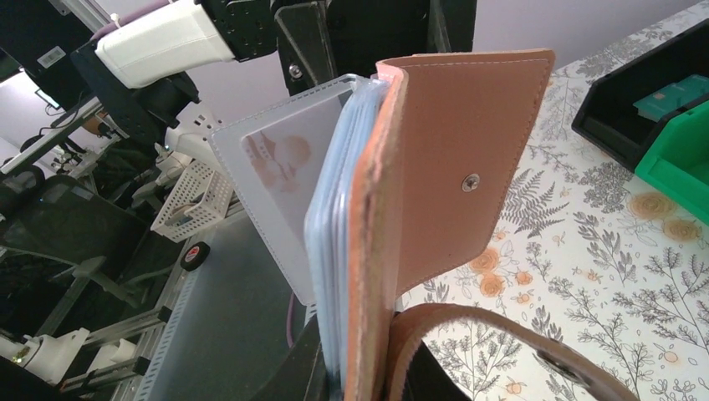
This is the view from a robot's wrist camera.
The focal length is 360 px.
The spot at pixel (x=522, y=22) sits 63.5 cm from the camera.
The distance between the lens and the spot at pixel (x=318, y=346) is 7.3 cm.
The camera is separated from the spot at pixel (x=219, y=216) by 94.5 cm.
In the comparison between the spot at pixel (x=568, y=374) and the spot at pixel (x=586, y=177), the closer to the camera is the spot at pixel (x=568, y=374).
The spot at pixel (x=282, y=334) lies at roughly 56.7 cm from the camera.
The camera is separated from the spot at pixel (x=542, y=222) by 46.4 cm.
Going straight from the spot at pixel (x=522, y=22) to the spot at pixel (x=219, y=216) covers 81.0 cm.
